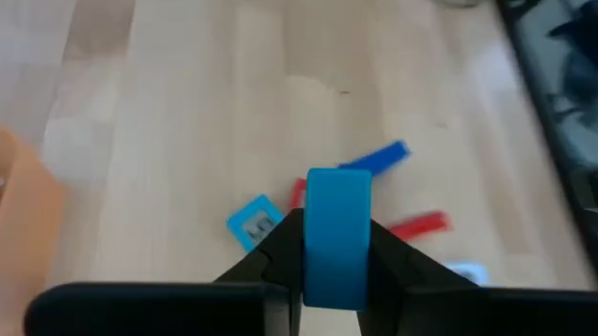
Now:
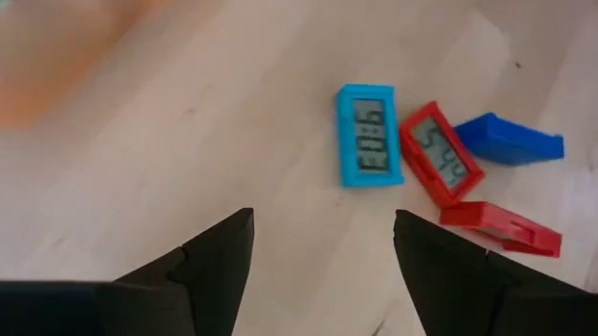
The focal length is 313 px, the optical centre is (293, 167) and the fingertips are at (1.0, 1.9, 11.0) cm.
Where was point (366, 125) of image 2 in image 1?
[262, 234]
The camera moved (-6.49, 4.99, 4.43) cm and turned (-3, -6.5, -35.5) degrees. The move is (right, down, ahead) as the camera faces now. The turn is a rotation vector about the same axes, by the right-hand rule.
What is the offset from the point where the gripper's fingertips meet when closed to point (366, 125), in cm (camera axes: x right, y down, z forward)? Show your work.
In image 1: (262, 234)
Lens distortion: small
Without the rotation = (262, 234) rotated by (3, 6.5, 35.5) degrees = (268, 198)
Disparity in x = 268 - 366 = -98 px
Pixels from centre = 268 - 293 = -25 px
Depth = (focal length * move right - pixels from centre * move ahead) / disparity = (313 * (-6.49) - (-25) * 4.43) / (-98) = (-2031.37 - (-110.75)) / (-98) = -1920.62 / (-98) = 19.6 cm
Right of the camera = (x - centre x) * depth / focal length = (366 - 293) * 19.6 / 313 = 4.6 cm
Down from the camera = (y - centre y) * depth / focal length = (125 - 167) * 19.6 / 313 = -2.6 cm
Offset = (right, down, depth) - fingertips = (4.6, -2.6, 19.6) - (1.0, 1.9, 11.0) = (3.6, -4.5, 8.6) cm
Between the fingers? no
